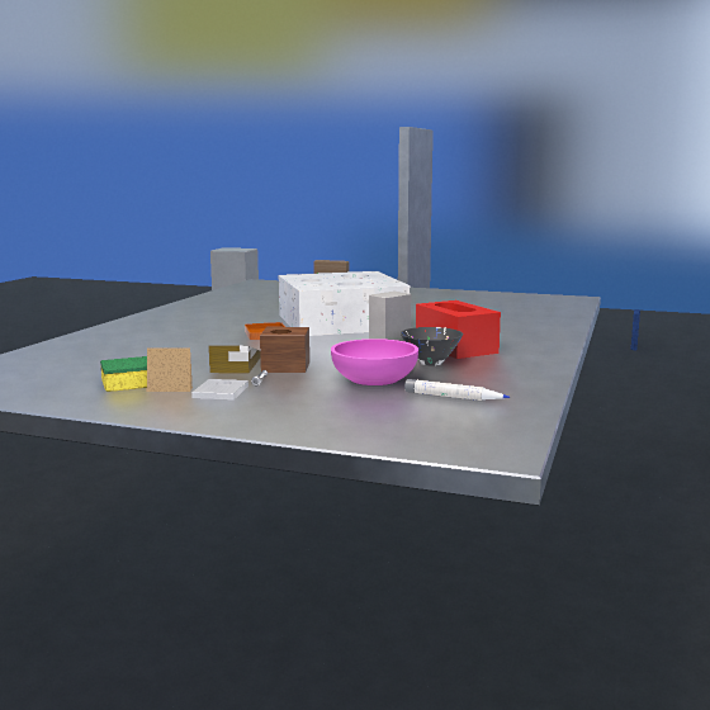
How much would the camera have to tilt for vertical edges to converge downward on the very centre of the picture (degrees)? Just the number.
76
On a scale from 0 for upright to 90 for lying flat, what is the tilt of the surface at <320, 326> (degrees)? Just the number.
0
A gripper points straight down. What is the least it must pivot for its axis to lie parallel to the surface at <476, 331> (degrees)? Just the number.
0
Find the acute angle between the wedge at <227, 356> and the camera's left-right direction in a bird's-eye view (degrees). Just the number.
86
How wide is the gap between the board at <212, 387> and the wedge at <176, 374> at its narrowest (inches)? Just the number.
0.5
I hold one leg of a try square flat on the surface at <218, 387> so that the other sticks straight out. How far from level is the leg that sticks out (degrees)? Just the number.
87
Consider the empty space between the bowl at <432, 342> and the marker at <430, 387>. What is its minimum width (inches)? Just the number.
4.2
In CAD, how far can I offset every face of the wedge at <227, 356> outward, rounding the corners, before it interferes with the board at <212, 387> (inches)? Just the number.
2.3
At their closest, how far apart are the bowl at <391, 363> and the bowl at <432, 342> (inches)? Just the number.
0.7
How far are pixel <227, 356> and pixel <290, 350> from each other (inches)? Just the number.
3.5
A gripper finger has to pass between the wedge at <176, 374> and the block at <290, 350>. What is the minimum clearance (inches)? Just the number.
4.4
